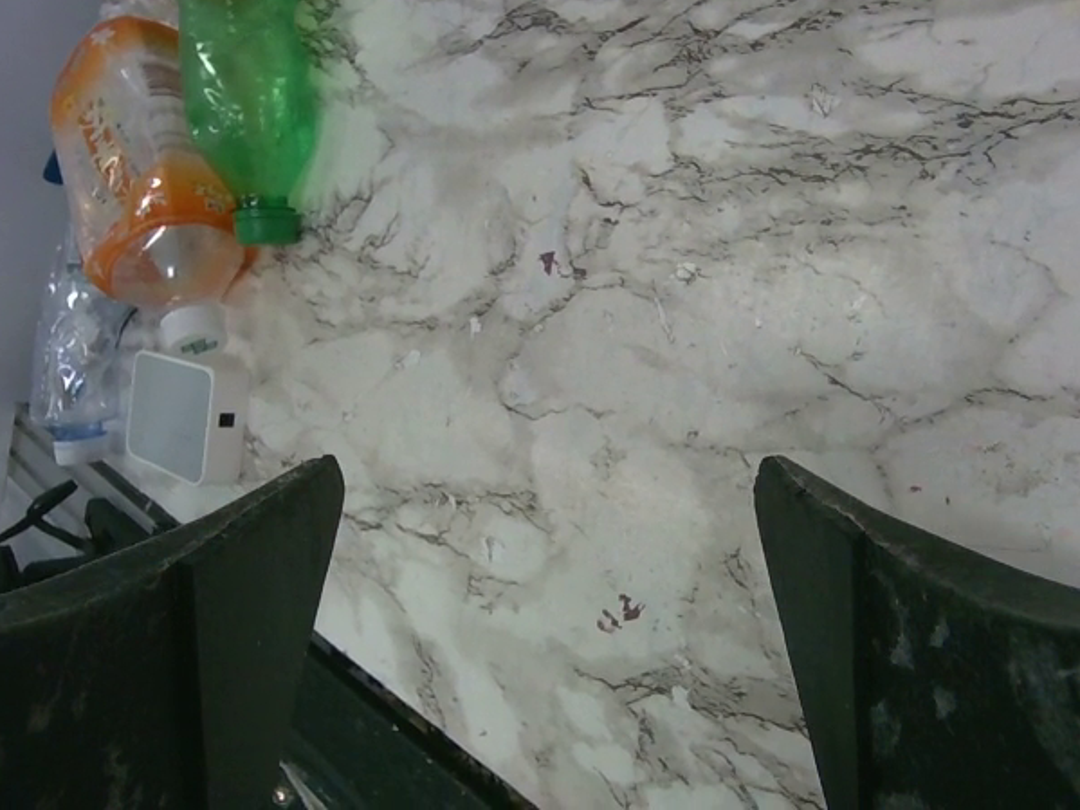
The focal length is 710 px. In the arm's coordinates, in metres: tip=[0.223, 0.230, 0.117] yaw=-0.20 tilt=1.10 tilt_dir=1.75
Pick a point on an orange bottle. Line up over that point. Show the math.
Orange bottle: pixel (161, 249)
Where the gripper would land: (744, 467)
Gap right in the picture ≈ -0.290 m
Gap up in the picture ≈ 0.116 m
Picture right, in the arm's axes = (cos(yaw), sin(yaw)) = (cos(-0.20), sin(-0.20)) = (0.980, -0.199)
Picture up, in the arm's axes = (-sin(yaw), cos(yaw)) = (0.199, 0.980)
Move = gap right × picture right + gap up × picture up = -0.290 × (0.980, -0.199) + 0.116 × (0.199, 0.980) = (-0.261, 0.171) m
New position = tip + move = (0.223, 0.230) + (-0.261, 0.171) = (-0.038, 0.401) m
Length of the move = √((-0.261)² + 0.171²) = 0.312 m
Lined up before the move (within 0.02 m)? 0.312 ≥ 0.02, so no
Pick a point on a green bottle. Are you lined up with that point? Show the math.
Green bottle: pixel (249, 96)
Where the gripper would land: (744, 467)
Gap right in the picture ≈ -0.229 m
Gap up in the picture ≈ 0.185 m
Picture right, in the arm's axes = (cos(yaw), sin(yaw)) = (cos(-0.20), sin(-0.20)) = (0.980, -0.199)
Picture up, in the arm's axes = (-sin(yaw), cos(yaw)) = (0.199, 0.980)
Move = gap right × picture right + gap up × picture up = -0.229 × (0.980, -0.199) + 0.185 × (0.199, 0.980) = (-0.188, 0.227) m
New position = tip + move = (0.223, 0.230) + (-0.188, 0.227) = (0.035, 0.457) m
Length of the move = √((-0.188)² + 0.227²) = 0.295 m
Lined up (within 0.02 m)? 0.295 ≥ 0.02, so no
